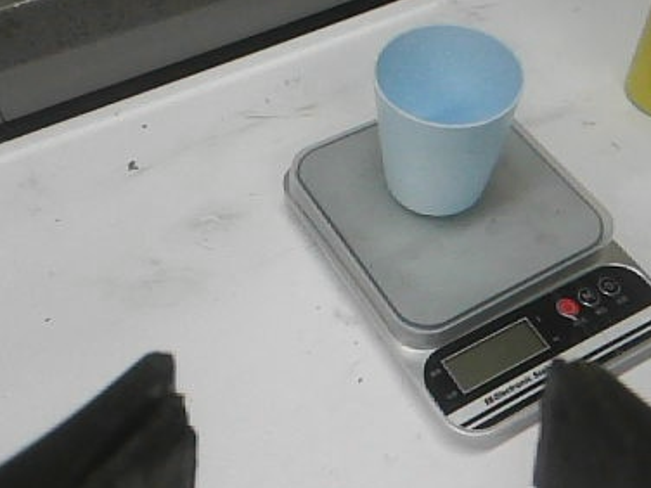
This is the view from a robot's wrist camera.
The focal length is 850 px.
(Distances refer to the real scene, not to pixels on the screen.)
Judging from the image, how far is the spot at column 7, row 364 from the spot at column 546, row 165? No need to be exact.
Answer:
About 315 mm apart.
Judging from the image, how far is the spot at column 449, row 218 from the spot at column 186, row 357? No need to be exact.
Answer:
About 160 mm apart.
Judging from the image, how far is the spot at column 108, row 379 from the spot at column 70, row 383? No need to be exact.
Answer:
About 19 mm apart.
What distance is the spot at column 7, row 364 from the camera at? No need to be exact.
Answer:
Somewhere near 459 mm.
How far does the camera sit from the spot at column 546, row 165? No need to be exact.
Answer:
Roughly 489 mm.
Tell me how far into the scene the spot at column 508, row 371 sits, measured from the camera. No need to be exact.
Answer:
Maybe 425 mm.
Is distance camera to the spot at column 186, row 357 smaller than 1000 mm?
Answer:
yes
